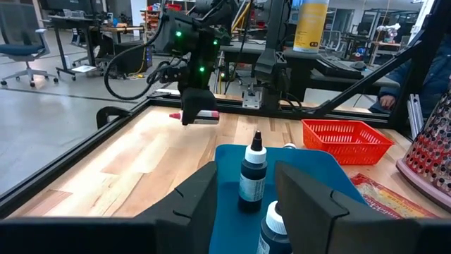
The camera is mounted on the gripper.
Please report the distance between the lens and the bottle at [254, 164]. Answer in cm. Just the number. 29.7
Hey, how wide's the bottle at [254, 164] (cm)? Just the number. 3.3
